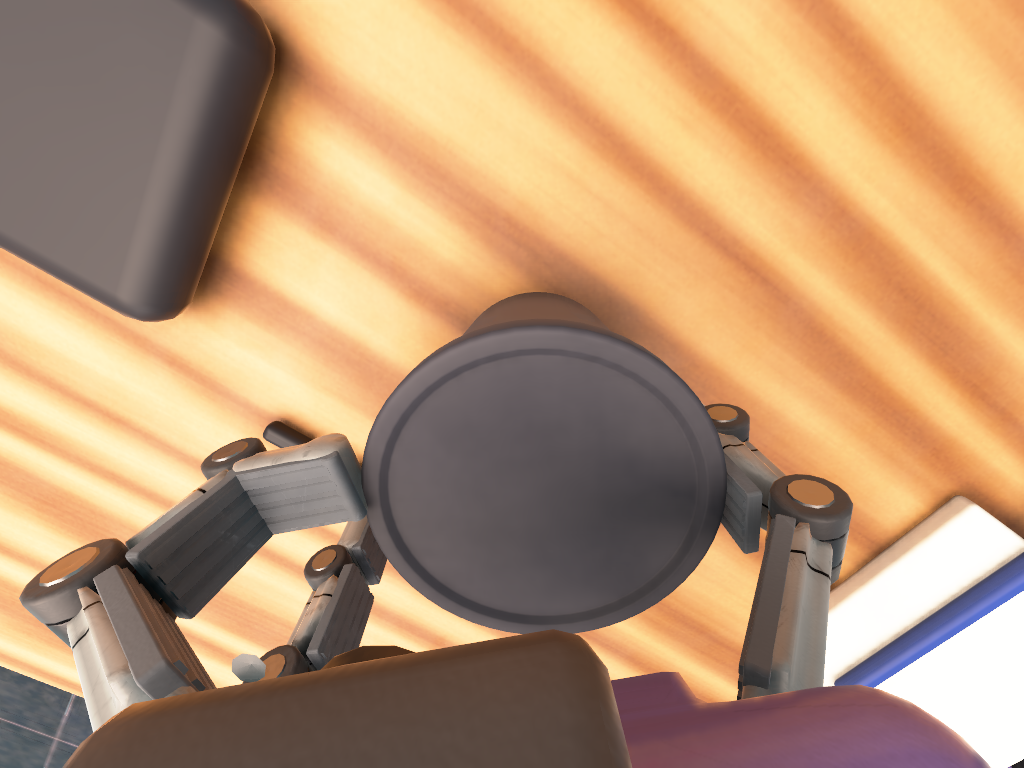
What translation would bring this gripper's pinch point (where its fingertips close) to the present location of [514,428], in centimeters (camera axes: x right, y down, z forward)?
(0.3, -1.1, -5.5)

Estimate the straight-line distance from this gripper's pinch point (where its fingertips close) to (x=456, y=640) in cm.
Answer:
20.5

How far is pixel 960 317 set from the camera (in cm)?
19.1

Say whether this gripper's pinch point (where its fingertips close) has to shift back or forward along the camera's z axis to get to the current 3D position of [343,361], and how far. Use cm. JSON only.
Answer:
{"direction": "forward", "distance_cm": 5.6}

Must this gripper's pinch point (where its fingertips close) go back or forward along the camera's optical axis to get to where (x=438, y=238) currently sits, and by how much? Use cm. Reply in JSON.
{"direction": "forward", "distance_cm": 3.3}

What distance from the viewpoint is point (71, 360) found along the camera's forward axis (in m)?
0.213

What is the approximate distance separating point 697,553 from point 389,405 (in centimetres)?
8.9

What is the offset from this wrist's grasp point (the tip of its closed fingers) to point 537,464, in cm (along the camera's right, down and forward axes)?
(0.9, -0.2, -5.2)

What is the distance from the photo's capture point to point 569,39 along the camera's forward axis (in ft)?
0.518

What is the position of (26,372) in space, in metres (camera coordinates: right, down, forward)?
(-0.264, -0.006, 0.217)

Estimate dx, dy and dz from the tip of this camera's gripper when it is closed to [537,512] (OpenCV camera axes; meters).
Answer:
(0.009, 0.012, -0.047)

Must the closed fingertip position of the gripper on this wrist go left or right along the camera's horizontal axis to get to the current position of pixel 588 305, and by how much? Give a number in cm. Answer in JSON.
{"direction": "right", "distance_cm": 4.0}

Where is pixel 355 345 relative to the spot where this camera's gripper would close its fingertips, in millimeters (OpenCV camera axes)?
(-78, -42, 53)

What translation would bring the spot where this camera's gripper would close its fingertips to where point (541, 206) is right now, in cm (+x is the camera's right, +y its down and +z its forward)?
(1.6, -10.2, 2.7)

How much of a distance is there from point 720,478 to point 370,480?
0.288ft

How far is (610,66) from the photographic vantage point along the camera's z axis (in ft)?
0.527

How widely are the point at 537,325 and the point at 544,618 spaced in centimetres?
8.8

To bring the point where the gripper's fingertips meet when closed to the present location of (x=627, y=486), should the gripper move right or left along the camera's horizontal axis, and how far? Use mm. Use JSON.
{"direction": "right", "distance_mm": 32}

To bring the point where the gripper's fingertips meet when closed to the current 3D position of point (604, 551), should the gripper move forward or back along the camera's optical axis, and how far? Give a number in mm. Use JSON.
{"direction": "back", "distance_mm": 43}

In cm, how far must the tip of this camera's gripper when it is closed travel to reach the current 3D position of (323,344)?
11.6
